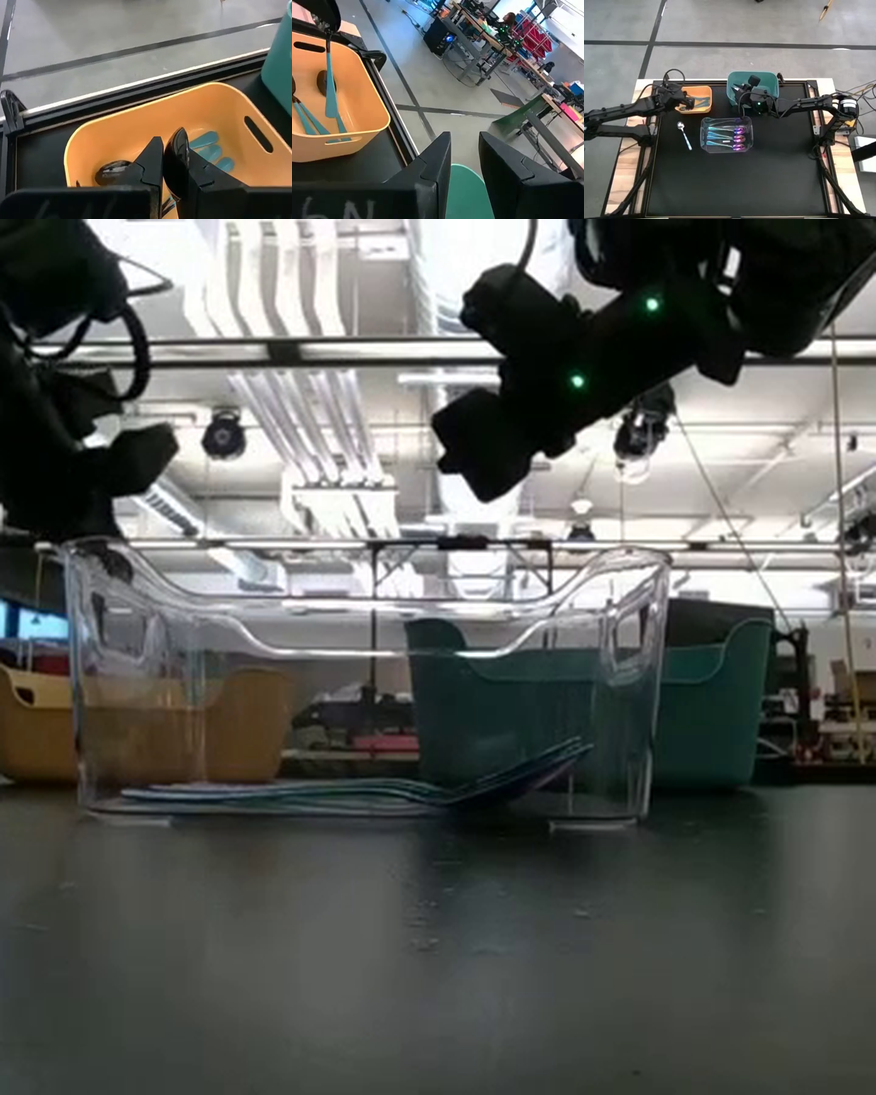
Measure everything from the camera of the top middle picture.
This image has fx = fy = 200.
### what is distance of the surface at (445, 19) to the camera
Approximately 3.48 meters

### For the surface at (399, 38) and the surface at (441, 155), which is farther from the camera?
The surface at (399, 38)

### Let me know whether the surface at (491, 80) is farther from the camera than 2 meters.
Yes

